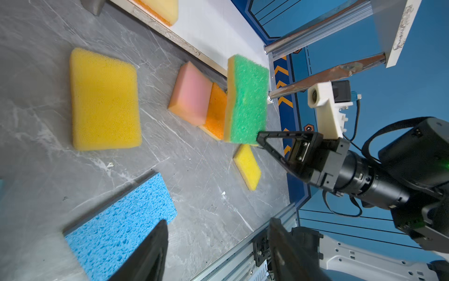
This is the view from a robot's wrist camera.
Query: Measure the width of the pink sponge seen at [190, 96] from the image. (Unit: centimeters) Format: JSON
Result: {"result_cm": 7.5}
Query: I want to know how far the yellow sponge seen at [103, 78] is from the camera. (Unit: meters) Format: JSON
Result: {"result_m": 0.198}
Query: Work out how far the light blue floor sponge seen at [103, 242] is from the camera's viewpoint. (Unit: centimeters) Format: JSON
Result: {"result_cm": 18.6}
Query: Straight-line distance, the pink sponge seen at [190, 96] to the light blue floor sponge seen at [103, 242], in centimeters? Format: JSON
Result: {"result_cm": 23.7}
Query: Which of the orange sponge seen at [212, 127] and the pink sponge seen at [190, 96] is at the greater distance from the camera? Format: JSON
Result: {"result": "orange sponge"}
